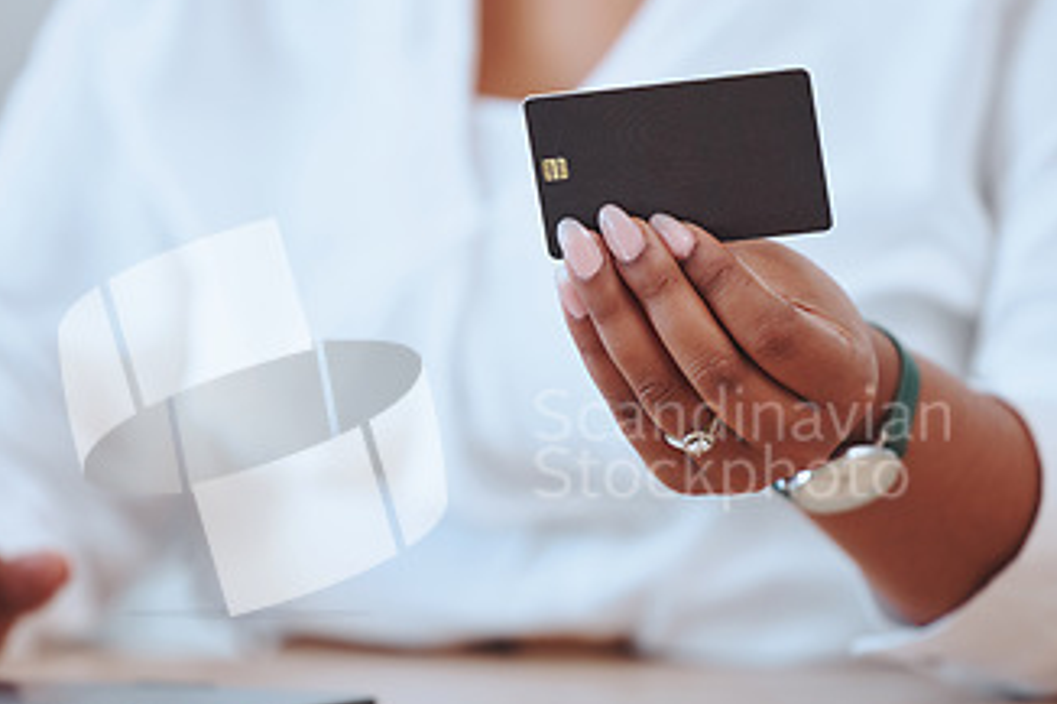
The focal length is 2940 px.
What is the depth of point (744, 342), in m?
0.857
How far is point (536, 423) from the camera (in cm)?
121.3
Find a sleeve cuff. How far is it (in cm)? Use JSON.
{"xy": [1042, 572], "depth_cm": 103.7}
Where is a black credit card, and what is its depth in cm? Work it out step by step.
Pixel: (685, 154)
Endpoints: (533, 150), (821, 160)
Size in pixels = sqrt((821 - 533)**2 + (160 - 150)**2) = 288 px
Real size ~ 8.2 cm
Depth = focal length * real size / size in pixels = 2940 * 8.2 / 288 = 83.7 cm
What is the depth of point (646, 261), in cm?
83.5
